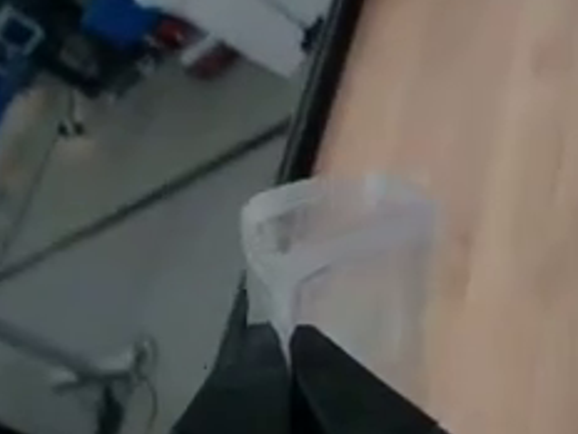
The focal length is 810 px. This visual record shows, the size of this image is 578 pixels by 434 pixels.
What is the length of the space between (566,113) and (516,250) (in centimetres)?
7.7

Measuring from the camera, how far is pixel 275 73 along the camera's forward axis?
2.81 metres

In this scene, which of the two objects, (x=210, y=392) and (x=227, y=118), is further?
(x=227, y=118)

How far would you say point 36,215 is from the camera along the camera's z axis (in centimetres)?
452.2

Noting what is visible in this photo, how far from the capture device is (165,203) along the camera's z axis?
302.0 centimetres

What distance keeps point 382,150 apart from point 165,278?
2210 millimetres

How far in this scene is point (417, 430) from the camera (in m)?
0.08

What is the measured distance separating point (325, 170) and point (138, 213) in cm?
271.2

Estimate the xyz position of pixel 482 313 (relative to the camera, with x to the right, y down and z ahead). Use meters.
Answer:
(0.090, 0.046, 0.392)

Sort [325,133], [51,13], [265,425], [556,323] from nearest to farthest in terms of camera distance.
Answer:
[265,425] < [556,323] < [325,133] < [51,13]

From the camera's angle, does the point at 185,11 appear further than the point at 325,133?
Yes

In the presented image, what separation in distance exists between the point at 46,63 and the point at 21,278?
3.663ft

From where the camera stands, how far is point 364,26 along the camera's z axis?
645mm

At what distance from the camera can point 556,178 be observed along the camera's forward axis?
1.302 feet

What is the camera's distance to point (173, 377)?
7.514 feet

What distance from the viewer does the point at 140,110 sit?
12.692 feet

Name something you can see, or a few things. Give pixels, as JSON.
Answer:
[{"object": "clear bag", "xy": [320, 300]}]

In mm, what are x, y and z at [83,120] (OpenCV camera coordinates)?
(-1217, -564, 4673)
